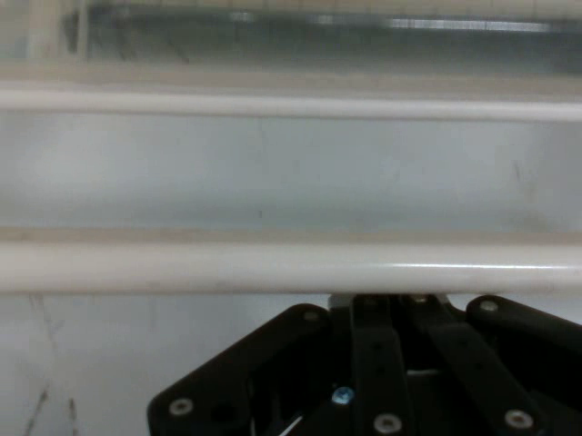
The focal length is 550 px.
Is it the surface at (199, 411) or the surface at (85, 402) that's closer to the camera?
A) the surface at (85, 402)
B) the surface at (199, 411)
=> B
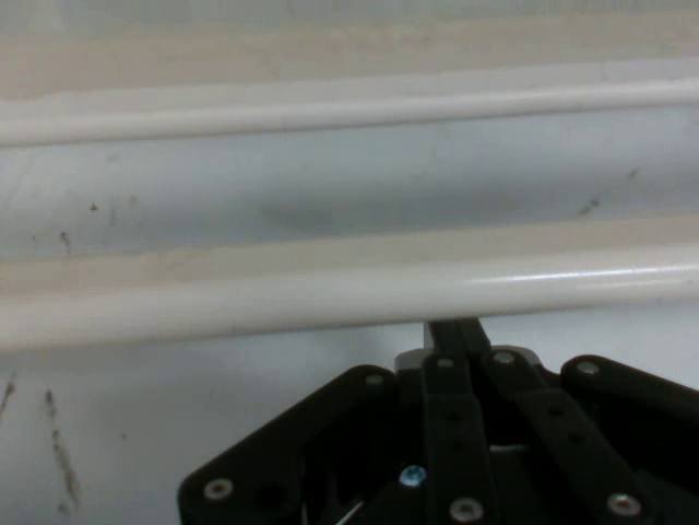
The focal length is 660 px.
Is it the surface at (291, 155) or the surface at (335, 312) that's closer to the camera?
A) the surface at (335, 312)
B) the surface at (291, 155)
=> A
